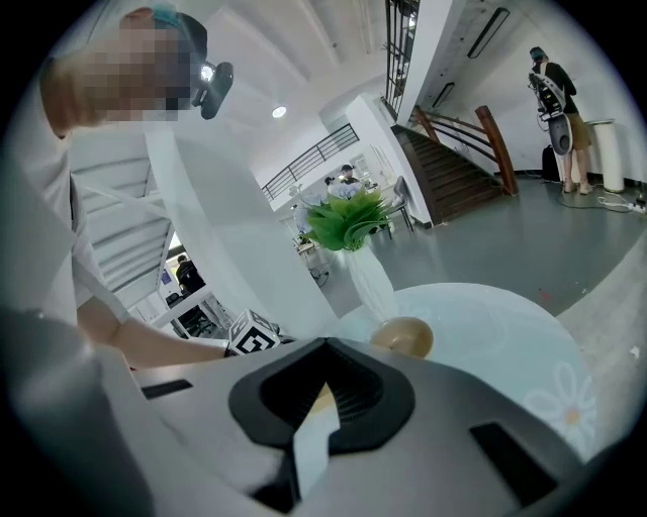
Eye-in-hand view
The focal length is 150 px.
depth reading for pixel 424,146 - 2.49 m
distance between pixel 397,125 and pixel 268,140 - 3.90 m
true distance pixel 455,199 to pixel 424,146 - 1.75 m
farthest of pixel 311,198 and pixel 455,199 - pixel 455,199
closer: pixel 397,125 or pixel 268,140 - pixel 397,125
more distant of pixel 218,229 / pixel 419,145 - pixel 419,145
